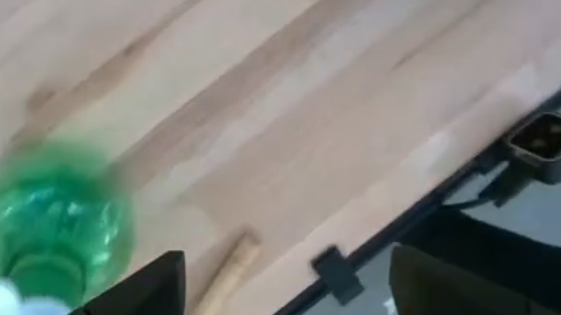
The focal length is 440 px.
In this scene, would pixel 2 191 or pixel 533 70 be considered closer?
pixel 2 191

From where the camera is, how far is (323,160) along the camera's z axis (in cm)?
33.0

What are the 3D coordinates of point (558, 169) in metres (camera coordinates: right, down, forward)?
(0.209, 0.010, 0.347)

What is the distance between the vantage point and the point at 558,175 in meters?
0.348

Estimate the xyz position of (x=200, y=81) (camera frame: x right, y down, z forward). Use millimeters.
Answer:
(-51, -47, 276)

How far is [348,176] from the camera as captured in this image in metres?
0.343

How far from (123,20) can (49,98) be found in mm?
62

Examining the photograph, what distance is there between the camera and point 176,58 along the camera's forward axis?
266 millimetres

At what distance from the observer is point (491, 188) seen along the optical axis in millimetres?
377

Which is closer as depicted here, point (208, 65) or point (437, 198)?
point (208, 65)

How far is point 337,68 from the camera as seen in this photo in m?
0.307

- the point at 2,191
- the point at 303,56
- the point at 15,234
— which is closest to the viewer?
the point at 15,234

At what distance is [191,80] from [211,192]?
8.0cm

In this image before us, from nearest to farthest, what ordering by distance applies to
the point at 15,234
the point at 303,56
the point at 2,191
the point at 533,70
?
the point at 15,234
the point at 2,191
the point at 303,56
the point at 533,70

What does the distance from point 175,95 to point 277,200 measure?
0.110 meters

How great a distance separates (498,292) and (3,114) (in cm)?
26.0

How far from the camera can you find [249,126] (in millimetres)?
298

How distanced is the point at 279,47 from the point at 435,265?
0.218 meters

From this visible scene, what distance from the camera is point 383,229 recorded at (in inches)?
14.85

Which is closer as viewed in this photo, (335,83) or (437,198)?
(335,83)

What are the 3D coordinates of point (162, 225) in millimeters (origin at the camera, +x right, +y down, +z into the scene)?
(-83, 48, 301)

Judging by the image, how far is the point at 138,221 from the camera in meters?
0.293

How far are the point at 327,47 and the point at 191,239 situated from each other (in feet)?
0.539
